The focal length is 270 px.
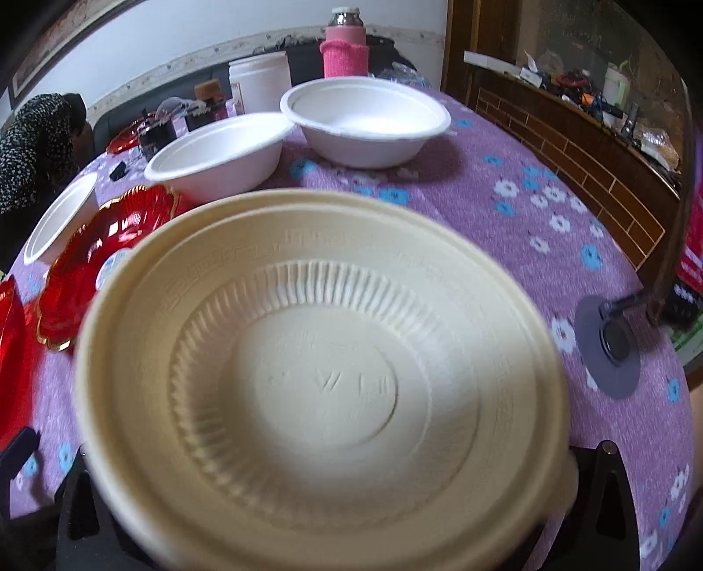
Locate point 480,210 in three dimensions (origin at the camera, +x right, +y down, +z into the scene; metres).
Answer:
(0.104, -0.073, 0.185)

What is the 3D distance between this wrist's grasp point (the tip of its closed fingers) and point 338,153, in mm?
174

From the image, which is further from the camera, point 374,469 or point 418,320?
point 418,320

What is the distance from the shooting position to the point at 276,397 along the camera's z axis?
9.9 centimetres

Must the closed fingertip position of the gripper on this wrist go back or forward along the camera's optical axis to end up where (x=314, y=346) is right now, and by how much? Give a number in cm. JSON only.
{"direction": "back", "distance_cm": 2.0}

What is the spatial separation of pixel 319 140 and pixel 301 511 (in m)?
0.233

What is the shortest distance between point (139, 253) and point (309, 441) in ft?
0.302

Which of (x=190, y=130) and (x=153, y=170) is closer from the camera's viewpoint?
(x=153, y=170)

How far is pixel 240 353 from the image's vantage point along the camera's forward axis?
0.104 metres

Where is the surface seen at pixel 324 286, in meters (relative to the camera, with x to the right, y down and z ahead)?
(-0.010, -0.007, 0.117)

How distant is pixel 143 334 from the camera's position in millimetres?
78

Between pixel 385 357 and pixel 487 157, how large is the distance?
259 millimetres

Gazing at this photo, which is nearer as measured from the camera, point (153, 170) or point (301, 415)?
point (301, 415)

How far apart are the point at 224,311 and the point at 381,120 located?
0.854 ft

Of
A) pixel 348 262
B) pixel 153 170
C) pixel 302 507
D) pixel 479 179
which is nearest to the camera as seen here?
pixel 302 507

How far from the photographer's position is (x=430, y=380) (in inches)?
4.04

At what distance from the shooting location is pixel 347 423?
96 millimetres

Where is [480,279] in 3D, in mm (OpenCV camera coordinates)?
(51, -9, 94)

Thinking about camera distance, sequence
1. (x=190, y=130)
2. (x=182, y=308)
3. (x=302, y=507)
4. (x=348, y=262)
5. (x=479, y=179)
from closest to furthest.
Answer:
(x=302, y=507) → (x=182, y=308) → (x=348, y=262) → (x=479, y=179) → (x=190, y=130)

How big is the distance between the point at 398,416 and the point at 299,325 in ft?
0.180

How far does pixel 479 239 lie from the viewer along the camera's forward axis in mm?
166

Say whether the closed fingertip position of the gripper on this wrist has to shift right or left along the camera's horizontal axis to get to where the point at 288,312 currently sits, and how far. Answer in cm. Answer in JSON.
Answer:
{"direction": "left", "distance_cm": 2.6}

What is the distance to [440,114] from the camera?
194 millimetres

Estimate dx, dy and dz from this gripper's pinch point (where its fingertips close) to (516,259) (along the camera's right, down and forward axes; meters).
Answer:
(0.114, -0.066, 0.027)

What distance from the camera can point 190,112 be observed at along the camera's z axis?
0.241 m

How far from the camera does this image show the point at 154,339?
3.21 inches

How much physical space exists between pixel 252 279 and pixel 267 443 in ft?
0.217
